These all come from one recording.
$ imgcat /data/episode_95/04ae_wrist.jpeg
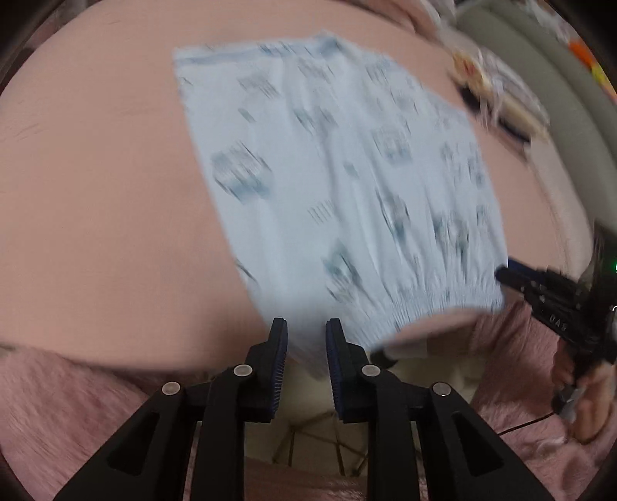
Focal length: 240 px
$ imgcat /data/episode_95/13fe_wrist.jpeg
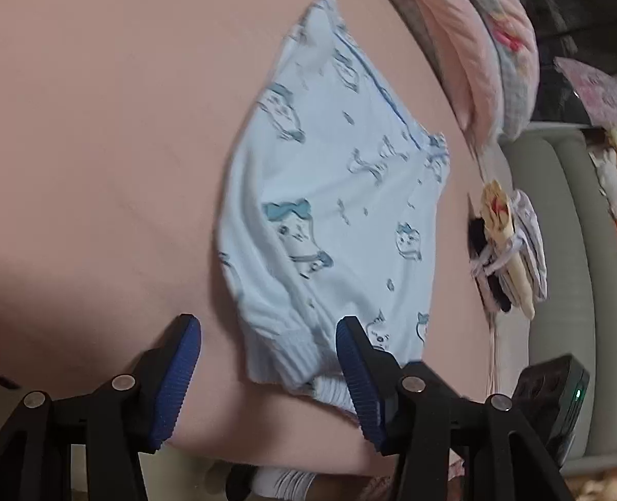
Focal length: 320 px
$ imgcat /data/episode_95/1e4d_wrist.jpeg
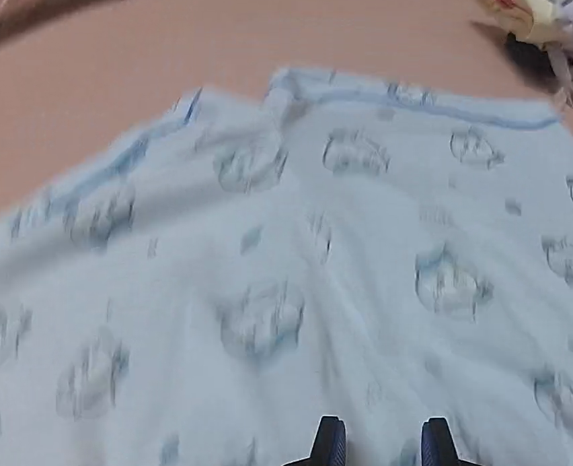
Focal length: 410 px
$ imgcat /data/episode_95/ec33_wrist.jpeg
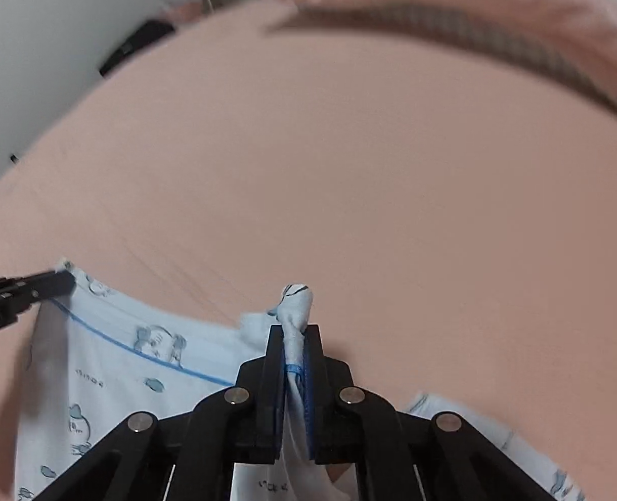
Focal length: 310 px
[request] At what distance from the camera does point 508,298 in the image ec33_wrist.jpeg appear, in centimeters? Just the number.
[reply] 17.4
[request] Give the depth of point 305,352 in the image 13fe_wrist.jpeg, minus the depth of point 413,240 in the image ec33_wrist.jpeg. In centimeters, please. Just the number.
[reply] -5.7
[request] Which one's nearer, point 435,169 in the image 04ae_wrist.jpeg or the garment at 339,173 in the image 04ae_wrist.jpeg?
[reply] garment at 339,173 in the image 04ae_wrist.jpeg
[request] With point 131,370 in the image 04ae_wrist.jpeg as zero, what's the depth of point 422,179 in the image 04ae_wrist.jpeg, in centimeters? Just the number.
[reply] 9.5
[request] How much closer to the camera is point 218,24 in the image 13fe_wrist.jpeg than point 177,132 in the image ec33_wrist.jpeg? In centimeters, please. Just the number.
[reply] 18.2
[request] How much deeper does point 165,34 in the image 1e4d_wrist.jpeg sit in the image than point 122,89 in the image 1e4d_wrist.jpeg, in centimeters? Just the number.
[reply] 8.2
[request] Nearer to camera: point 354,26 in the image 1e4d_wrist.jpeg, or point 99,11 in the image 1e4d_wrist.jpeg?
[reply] point 354,26 in the image 1e4d_wrist.jpeg
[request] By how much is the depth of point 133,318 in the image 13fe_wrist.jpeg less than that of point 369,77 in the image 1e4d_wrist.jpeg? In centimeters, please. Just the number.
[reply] 22.5
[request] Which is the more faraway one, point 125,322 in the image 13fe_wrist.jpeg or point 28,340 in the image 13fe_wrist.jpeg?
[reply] point 125,322 in the image 13fe_wrist.jpeg
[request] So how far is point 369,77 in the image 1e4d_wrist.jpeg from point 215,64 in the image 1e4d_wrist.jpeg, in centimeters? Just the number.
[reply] 14.7
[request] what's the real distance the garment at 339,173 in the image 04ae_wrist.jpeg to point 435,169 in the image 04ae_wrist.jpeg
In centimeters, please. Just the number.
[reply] 12.7
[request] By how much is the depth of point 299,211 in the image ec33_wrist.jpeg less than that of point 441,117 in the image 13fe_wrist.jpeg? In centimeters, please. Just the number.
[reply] 35.9
